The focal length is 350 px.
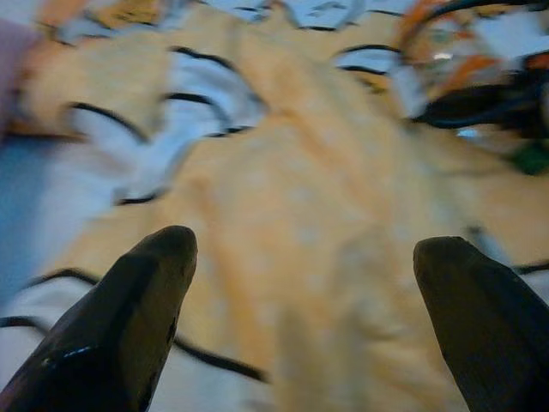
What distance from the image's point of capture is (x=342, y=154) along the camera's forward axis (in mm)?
179

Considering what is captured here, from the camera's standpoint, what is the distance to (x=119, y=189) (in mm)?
224

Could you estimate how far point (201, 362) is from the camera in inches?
6.46

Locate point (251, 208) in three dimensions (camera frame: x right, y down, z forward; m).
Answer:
(-0.013, 0.001, 0.175)

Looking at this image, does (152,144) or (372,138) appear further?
(152,144)

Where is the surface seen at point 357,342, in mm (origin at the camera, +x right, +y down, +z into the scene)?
(35, 60, 152)

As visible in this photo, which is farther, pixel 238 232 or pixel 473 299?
pixel 238 232

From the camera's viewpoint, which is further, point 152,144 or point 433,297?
point 152,144

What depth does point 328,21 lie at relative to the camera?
332 millimetres

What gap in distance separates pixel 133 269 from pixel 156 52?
0.249 m

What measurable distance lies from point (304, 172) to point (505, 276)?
0.380 ft

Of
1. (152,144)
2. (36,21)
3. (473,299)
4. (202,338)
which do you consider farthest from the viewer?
(36,21)

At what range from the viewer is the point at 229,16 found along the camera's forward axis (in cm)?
28.3

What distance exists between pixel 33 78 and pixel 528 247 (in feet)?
1.189

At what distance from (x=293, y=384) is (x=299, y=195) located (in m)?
0.085

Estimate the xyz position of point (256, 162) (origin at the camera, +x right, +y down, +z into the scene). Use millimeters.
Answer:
(-11, -24, 189)

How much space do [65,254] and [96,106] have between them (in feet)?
0.392

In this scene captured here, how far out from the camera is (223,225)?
177mm

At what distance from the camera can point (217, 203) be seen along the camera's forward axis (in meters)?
0.183

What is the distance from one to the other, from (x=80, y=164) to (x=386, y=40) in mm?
269

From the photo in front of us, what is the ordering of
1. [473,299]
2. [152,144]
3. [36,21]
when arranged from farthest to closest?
[36,21], [152,144], [473,299]

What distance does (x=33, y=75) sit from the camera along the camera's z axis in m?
0.274

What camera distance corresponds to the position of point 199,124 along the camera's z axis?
0.785 feet
